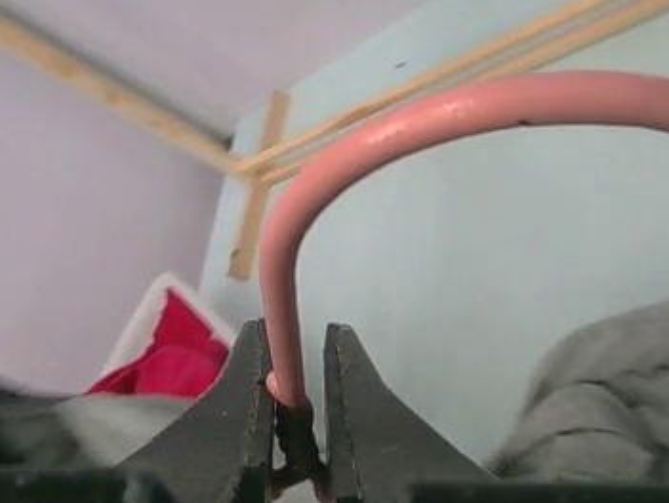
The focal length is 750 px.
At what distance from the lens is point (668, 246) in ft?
1.66

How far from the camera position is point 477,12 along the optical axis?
77.4 cm

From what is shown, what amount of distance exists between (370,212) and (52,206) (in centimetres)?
43.2

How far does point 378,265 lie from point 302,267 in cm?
12.5

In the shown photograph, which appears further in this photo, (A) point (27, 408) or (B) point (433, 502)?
(A) point (27, 408)

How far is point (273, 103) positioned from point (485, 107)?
95.5 cm

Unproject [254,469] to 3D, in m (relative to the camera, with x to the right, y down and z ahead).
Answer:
(-0.009, 0.025, 0.086)

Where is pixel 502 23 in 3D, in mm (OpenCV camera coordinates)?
(164, -224, 737)

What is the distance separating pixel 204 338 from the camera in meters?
0.77

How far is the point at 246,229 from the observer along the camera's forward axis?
0.92 m

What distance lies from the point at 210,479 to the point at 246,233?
0.85 metres

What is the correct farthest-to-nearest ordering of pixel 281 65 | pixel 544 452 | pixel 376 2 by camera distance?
pixel 281 65 → pixel 376 2 → pixel 544 452

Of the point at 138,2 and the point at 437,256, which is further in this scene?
the point at 138,2

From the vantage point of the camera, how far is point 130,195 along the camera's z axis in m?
1.02

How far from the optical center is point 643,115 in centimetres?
8.1

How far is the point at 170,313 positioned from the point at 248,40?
371 mm

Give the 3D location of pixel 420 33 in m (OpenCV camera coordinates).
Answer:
(0.095, -0.244, 0.838)

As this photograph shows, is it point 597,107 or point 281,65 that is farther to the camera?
point 281,65

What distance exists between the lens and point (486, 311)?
0.60 m

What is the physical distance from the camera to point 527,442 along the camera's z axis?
43.2cm

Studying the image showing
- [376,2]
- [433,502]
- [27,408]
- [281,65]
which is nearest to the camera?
[433,502]

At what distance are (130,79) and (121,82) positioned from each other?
0.065 ft

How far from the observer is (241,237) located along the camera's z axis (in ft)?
3.01
